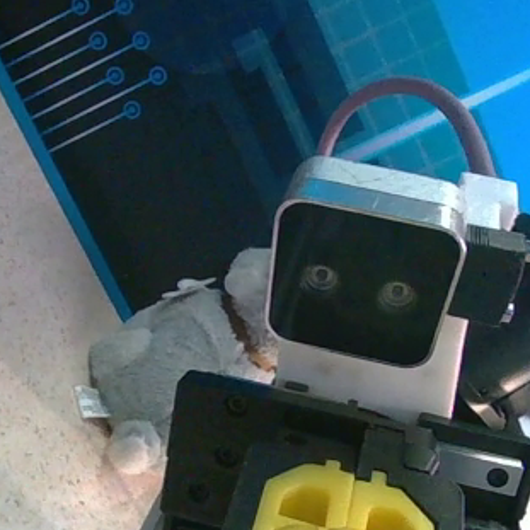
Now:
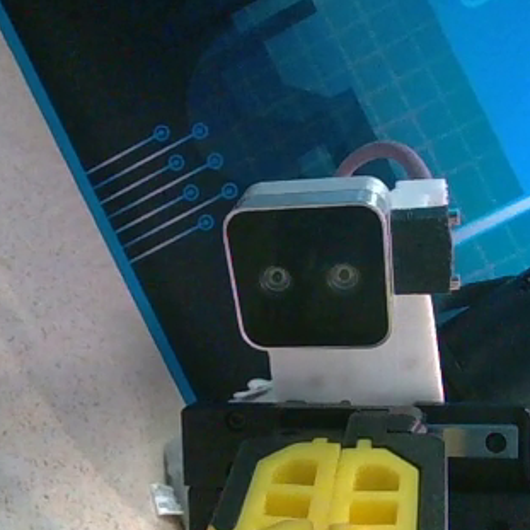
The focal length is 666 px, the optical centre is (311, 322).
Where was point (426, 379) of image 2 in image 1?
moved
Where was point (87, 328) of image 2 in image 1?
[0, 221]
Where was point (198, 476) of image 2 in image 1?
moved
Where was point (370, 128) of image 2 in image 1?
[311, 12]
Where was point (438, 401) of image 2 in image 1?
moved
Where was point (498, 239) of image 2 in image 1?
[440, 138]
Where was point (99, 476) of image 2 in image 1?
[16, 379]
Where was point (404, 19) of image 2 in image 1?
out of view
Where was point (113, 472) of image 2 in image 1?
[32, 375]
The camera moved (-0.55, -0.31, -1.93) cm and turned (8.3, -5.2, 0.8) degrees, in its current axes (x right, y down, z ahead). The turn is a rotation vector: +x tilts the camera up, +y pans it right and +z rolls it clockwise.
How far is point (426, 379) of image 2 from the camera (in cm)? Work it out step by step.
Match in image 1: it moved, so can't triangulate
Depth by eye ≈ 19.8 cm
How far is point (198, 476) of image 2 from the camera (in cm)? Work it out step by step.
Match in image 1: it moved, so can't triangulate
Depth by eye ≈ 19.4 cm
